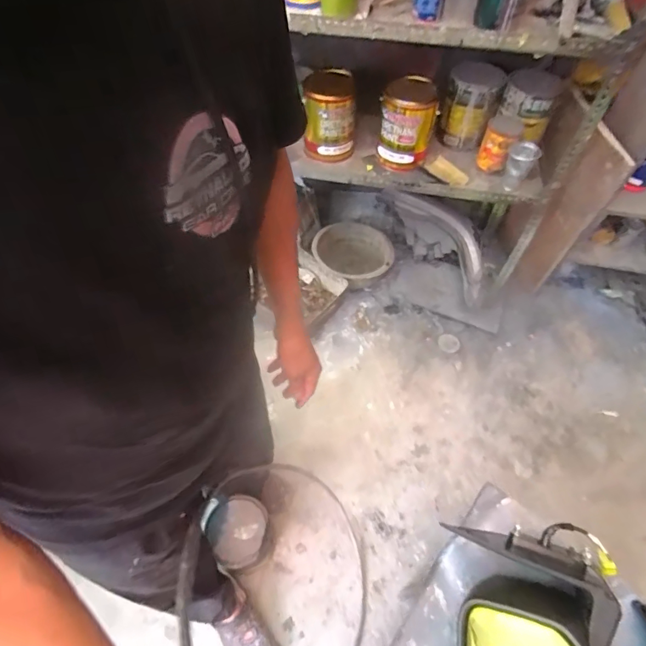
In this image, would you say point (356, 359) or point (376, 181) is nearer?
point (376, 181)

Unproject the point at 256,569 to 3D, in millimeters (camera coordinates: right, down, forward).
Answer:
(-181, 671, 1145)

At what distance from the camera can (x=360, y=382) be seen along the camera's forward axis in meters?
1.436

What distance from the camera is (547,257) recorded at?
57.16 inches

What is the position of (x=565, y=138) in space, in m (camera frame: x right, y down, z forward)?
(0.712, -0.543, 1.234)

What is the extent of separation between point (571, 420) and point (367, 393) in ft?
2.194

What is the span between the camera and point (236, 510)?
3.384ft

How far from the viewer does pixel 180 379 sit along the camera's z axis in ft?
1.149

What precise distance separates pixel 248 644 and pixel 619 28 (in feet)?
5.338

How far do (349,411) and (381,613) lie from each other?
553mm

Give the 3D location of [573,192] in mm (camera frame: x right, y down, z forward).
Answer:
(776, -405, 1299)

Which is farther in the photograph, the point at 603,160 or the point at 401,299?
the point at 401,299

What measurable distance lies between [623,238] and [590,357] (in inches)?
16.60

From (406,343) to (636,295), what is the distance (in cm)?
91.2

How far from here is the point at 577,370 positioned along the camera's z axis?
1451 millimetres

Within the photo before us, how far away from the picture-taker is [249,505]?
3.432ft

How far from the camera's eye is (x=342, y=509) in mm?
1222

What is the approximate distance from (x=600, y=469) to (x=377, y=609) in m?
0.798

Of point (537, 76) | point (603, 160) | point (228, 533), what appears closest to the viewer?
point (228, 533)

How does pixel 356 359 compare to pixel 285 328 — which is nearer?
pixel 285 328

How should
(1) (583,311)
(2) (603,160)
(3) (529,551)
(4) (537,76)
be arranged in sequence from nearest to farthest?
(3) (529,551)
(2) (603,160)
(4) (537,76)
(1) (583,311)

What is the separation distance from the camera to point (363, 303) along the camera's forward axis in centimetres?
157.7

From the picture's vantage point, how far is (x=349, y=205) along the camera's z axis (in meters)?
1.754
